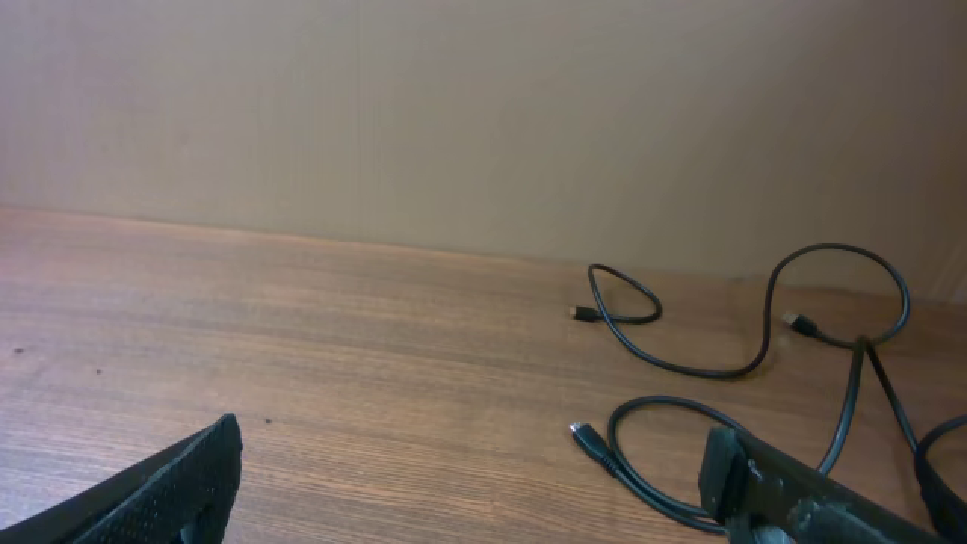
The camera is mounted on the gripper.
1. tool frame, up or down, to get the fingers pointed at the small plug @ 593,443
It's down.
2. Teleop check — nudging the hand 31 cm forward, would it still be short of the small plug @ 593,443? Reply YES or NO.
NO
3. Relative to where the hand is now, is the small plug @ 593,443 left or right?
The answer is right.
